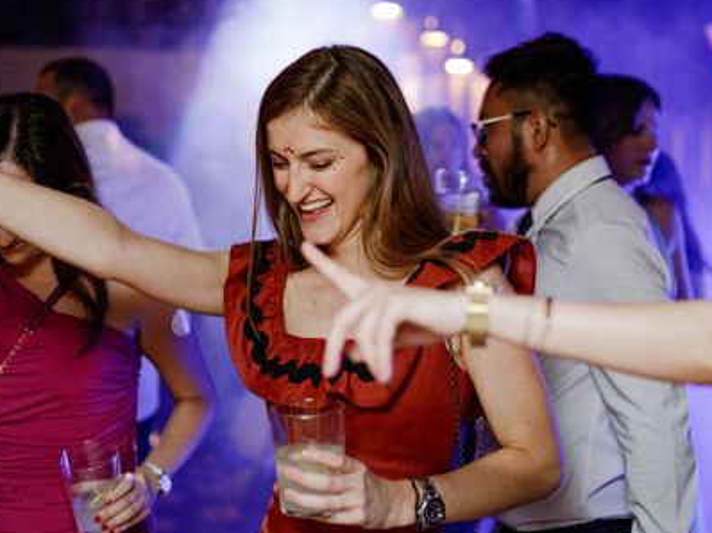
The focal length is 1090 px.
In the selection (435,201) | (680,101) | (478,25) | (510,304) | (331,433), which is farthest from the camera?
(478,25)

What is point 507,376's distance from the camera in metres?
1.68

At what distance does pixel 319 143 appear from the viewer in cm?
182

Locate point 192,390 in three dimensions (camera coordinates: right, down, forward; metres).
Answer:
(-0.36, 0.27, 2.39)

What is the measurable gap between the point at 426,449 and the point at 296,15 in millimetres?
6788

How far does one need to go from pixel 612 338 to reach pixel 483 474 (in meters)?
0.61

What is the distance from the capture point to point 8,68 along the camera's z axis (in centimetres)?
862

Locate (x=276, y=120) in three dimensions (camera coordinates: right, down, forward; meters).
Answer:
(-0.14, -0.25, 1.86)

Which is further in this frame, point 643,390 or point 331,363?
point 643,390

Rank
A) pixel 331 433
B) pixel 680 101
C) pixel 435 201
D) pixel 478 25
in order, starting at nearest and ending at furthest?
pixel 331 433 → pixel 435 201 → pixel 680 101 → pixel 478 25

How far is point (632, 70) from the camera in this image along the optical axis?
696 cm

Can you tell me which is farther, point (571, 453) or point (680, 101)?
point (680, 101)

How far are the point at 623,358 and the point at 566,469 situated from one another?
1.19m

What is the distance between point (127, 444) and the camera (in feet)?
7.03

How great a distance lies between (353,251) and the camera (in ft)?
6.40

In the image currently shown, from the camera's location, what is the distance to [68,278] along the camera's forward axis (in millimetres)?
2223

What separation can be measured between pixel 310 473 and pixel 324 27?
7.03m

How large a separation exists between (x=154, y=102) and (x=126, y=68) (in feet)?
1.23

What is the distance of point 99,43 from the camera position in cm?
860

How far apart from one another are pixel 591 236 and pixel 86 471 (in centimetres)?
113

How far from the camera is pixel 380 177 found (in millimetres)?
1881

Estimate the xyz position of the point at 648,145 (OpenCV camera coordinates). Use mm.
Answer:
(1020, -423, 3838)
